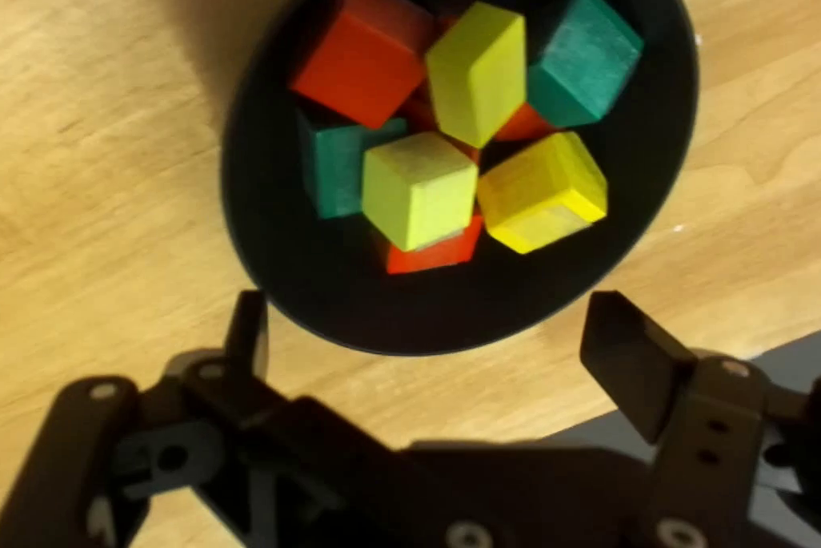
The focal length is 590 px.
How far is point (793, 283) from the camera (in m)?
0.371
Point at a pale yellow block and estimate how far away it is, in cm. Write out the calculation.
Location: (419, 191)
Edges: (363, 209), (478, 172)
Size in pixels = √((478 - 363)² + (209 - 172)²) = 121 px
Actual size ≈ 4.7 cm
Distance from the camera = focal length × actual size / size in pixels = 590 × 4.7 / 121 = 22.9 cm
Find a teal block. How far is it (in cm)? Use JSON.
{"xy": [589, 59], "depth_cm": 20.3}
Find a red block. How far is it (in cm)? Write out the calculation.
Location: (363, 68)
Edges: (325, 30), (424, 82)
Size in pixels = √((424 - 325)² + (82 - 30)²) = 112 px
Actual size ≈ 3.8 cm
Distance from the camera = focal length × actual size / size in pixels = 590 × 3.8 / 112 = 20.0 cm
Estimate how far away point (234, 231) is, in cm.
20.3
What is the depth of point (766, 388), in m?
0.111
